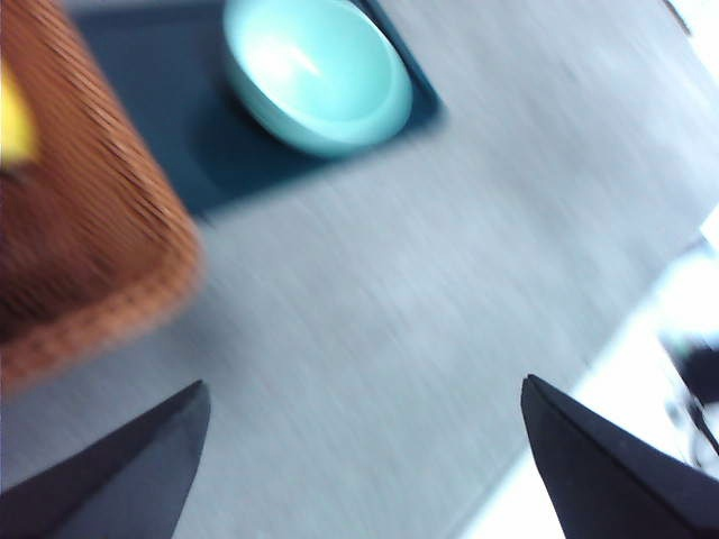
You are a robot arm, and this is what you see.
The arm brings its fingertips to the teal bowl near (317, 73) by translating the gripper 40 millimetres to the left, 75 millimetres up and 317 millimetres forward.
Projected onto the approach axis, the distance from the fingertips to the wicker basket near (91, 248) comes to 150 millimetres.
Measured sideways from the fingers, the position of the wicker basket is 145 millimetres to the left.
